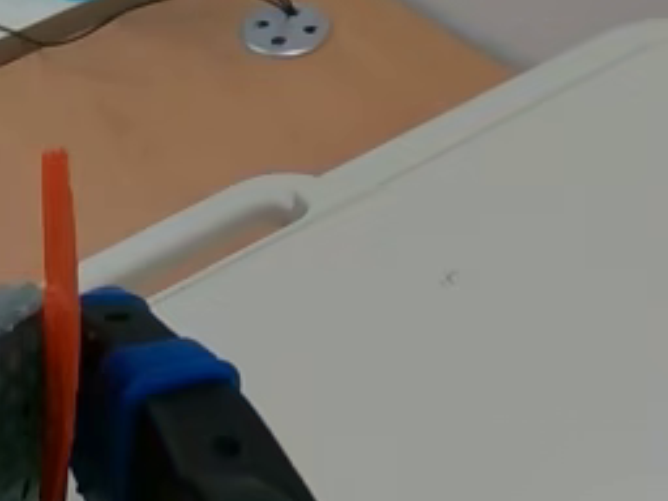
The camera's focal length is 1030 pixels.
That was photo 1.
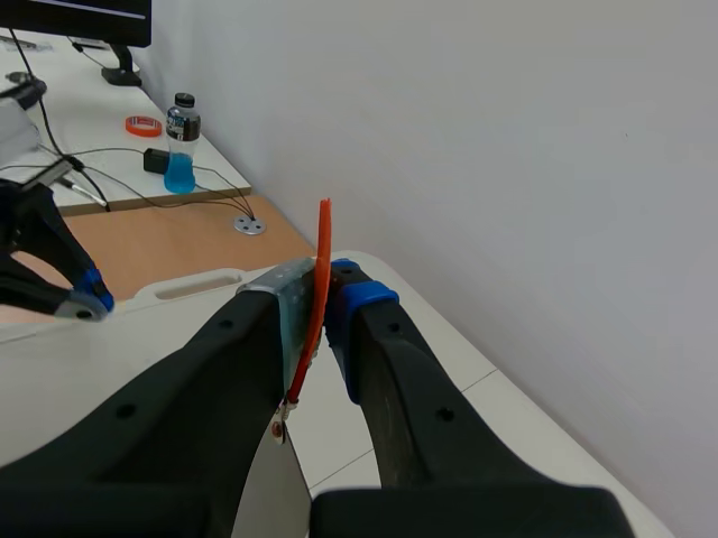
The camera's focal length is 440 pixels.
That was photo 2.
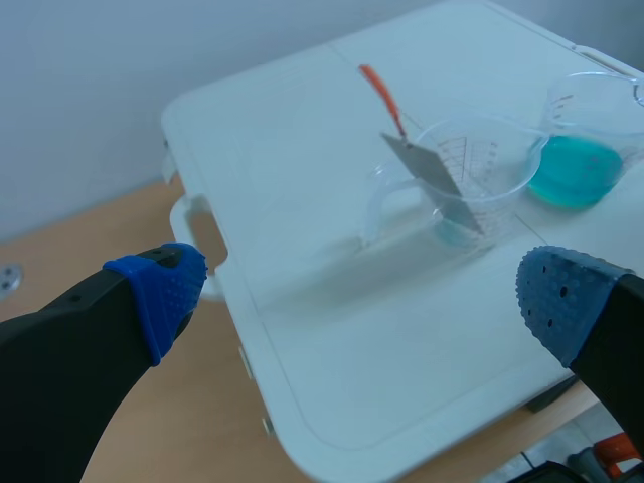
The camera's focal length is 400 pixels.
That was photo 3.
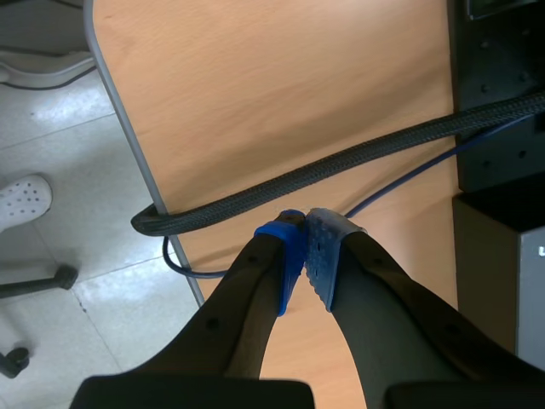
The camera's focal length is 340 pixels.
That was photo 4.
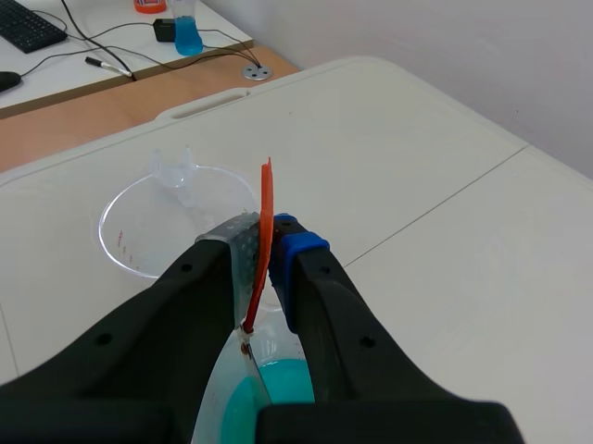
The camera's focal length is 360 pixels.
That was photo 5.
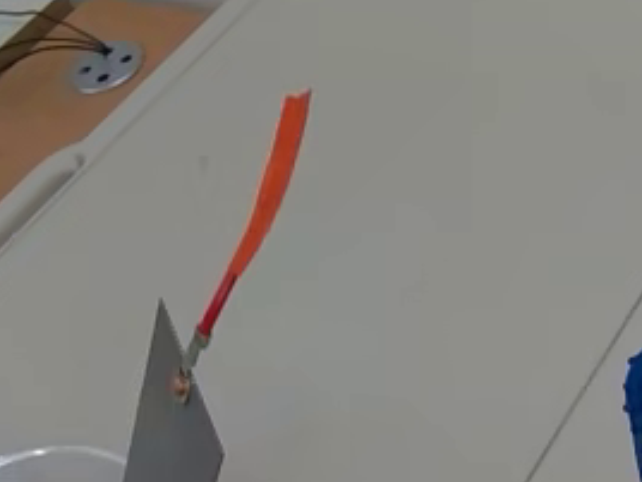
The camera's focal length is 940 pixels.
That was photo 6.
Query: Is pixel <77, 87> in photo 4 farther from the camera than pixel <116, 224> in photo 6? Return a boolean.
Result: True
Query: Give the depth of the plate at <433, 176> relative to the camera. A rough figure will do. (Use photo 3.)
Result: 12 in.
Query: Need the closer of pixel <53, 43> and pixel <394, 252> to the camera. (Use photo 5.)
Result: Pixel <394, 252>.
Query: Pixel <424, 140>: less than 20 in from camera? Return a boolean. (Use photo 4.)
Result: True
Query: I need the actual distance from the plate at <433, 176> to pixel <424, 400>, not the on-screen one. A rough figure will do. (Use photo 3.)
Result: 6 in.
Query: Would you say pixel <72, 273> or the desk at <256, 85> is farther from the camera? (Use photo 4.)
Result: Pixel <72, 273>.
